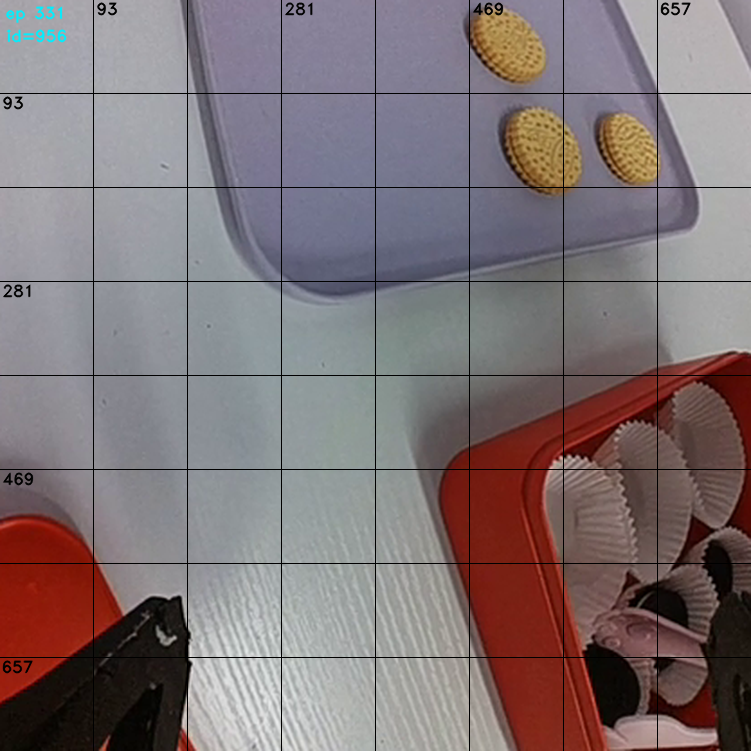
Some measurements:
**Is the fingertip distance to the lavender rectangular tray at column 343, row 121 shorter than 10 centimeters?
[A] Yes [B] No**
B

